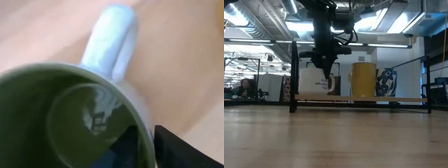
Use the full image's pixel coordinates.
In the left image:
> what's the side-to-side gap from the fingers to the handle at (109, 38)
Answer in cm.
It's 1.8 cm left.
